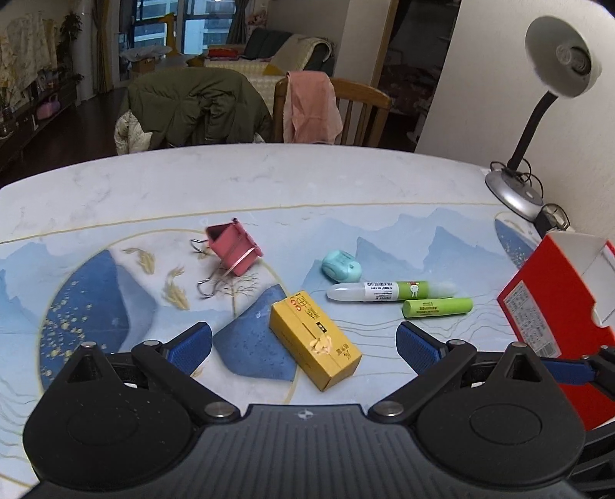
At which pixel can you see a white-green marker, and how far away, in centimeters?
[388,291], 25.9 centimeters

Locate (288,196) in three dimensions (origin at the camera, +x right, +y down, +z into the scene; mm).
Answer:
(-20, -77, 368)

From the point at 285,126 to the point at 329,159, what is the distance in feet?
1.912

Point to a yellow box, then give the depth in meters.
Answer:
(314, 342), 0.196 meters

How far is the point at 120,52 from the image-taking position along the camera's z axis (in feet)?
9.511

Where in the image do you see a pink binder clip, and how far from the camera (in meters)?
[233,250], 0.244 meters

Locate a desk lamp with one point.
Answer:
(538, 114)

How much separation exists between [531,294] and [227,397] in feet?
1.030

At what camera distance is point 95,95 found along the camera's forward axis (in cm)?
299.8

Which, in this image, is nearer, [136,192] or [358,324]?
[358,324]

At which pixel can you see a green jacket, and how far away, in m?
[200,107], 0.927 m

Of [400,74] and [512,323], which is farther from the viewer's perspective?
[400,74]

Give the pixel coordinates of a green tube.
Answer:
(437,308)

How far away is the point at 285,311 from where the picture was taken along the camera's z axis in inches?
8.30

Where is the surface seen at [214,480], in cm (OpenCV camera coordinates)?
(-1.5, 3.9, 3.6)

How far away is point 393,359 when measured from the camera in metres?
0.227

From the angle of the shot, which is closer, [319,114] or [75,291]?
[75,291]

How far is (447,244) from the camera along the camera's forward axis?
35.3 centimetres

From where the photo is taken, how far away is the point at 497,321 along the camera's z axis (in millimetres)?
270

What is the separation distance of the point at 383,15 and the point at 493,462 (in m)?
2.237

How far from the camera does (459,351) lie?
0.282ft

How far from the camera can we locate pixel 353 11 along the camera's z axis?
4.471ft

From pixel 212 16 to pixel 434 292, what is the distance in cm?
484.0
